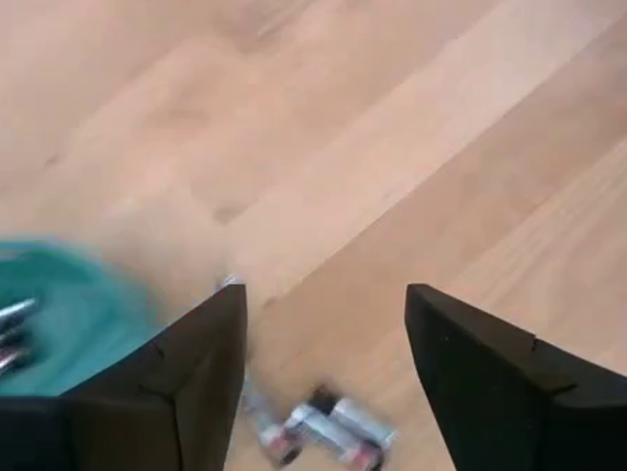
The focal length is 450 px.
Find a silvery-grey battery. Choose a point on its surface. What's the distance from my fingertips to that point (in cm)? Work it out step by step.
Where the fingertips would meet: at (325, 306), depth ≈ 11.0 cm
Silvery-grey battery: at (333, 404), depth ≈ 21.1 cm
Forward = object depth - fingertip depth = 21.1 - 11.0 = 10.1 cm
Right of the fingertips ≈ 1.3 cm
Down from the fingertips ≈ 6.4 cm
Total distance = √(forward² + right² + down²) = √(10.1² + 1.3² + 6.4²) = 12.0 cm
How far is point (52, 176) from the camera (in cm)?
23.1
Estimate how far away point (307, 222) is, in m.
0.23
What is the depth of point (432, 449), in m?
0.21
